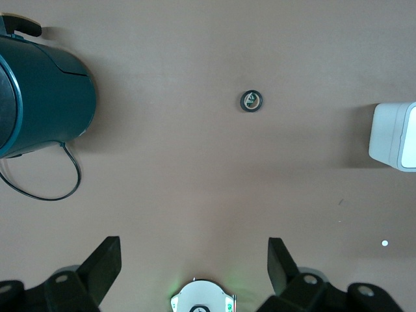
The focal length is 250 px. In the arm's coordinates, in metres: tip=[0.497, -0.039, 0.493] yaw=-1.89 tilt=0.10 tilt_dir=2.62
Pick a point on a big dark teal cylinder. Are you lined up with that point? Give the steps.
Big dark teal cylinder: pixel (40, 92)
Spot straight below the gripper: (210, 146)
Error right in the image ≈ -0.289 m
Error up in the image ≈ 0.130 m
Image right, in the arm's axes = (cos(yaw), sin(yaw)) = (cos(-1.89), sin(-1.89)) = (-0.314, -0.949)
Image up, in the arm's axes = (-sin(yaw), cos(yaw)) = (0.949, -0.314)
Move = error right × image right + error up × image up = -0.289 × (-0.314, -0.949) + 0.130 × (0.949, -0.314) = (0.214, 0.233) m
Target = tip + move = (0.497, -0.039) + (0.214, 0.233) = (0.711, 0.194) m
Length of the move = √(0.214² + 0.233²) = 0.316 m
Lined up (within 0.02 m)? 0.316 ≥ 0.02, so no
